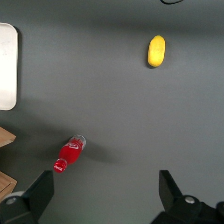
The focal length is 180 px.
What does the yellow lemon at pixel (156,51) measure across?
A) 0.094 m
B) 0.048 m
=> B
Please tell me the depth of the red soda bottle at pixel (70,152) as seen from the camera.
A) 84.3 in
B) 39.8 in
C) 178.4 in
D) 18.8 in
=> D
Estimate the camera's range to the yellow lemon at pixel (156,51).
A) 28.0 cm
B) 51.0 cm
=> B
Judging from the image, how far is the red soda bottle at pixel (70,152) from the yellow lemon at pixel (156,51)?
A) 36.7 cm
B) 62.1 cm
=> A
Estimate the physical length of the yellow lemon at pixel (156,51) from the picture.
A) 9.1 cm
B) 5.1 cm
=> A
